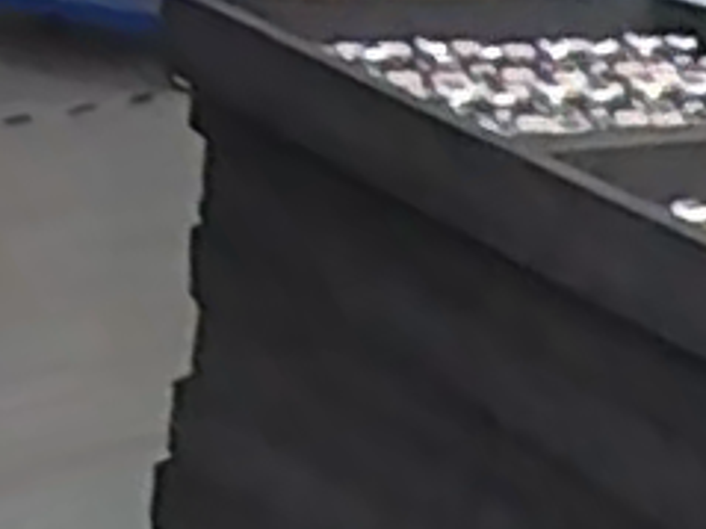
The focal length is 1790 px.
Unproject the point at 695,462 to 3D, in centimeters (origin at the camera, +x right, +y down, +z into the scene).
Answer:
(11.1, 6.5, 57.3)

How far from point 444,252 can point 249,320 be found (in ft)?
0.57

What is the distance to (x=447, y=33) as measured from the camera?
31.15 inches

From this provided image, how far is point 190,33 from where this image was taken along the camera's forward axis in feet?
2.38

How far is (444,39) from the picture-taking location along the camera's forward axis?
2.573 ft

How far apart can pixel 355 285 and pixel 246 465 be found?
0.465ft

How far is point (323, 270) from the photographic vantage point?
28.37 inches

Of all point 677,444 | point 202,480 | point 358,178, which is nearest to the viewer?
point 677,444

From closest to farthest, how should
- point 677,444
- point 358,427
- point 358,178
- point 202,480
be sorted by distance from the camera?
point 677,444 < point 358,178 < point 358,427 < point 202,480

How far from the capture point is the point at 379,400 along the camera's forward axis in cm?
72.8

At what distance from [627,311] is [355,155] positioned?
0.14 m

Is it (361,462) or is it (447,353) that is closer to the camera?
(447,353)

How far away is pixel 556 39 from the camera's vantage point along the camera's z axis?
82.0 cm

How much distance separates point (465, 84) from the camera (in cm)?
74.2

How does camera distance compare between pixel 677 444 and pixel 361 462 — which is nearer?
pixel 677 444

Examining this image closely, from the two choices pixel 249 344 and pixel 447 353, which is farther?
pixel 249 344

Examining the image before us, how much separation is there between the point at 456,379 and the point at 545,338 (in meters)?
0.07

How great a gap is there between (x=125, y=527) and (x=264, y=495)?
4.073 feet

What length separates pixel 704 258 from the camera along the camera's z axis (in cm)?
51.7

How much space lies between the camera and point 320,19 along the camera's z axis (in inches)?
29.54

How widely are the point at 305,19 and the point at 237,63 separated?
0.180ft

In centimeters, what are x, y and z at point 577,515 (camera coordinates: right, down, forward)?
(8.2, 9.2, 65.1)

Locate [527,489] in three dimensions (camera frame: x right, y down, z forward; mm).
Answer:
(65, 84, 668)
